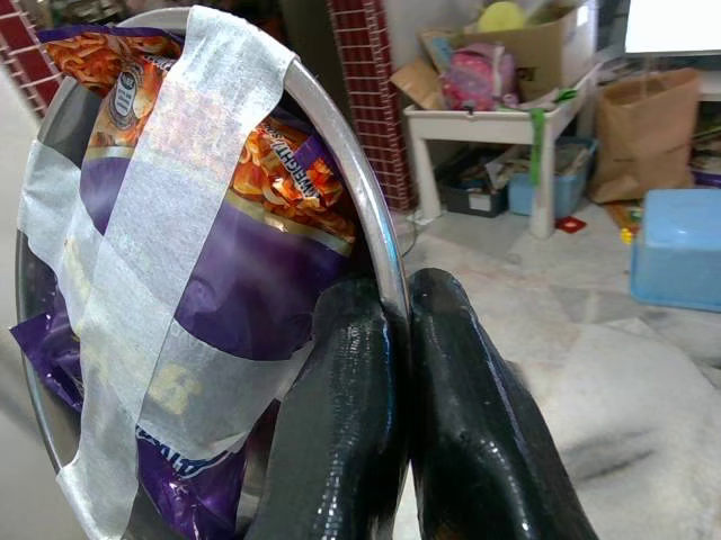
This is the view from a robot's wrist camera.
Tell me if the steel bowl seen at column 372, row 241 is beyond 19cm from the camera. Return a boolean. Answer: False
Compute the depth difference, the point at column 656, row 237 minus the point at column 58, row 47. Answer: 89.5cm.
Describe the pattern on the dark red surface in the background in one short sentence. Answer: It has a grid of pale lines forming small rectangular tiles.
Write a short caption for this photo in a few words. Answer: Gripper holding a metal dish with taped snack packets
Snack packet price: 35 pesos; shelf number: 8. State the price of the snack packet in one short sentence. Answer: The snack packet costs 35 pesos.
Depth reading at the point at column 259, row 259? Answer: 10.0cm.
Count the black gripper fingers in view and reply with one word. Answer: Two
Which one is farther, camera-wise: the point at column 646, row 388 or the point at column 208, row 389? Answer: The point at column 646, row 388.
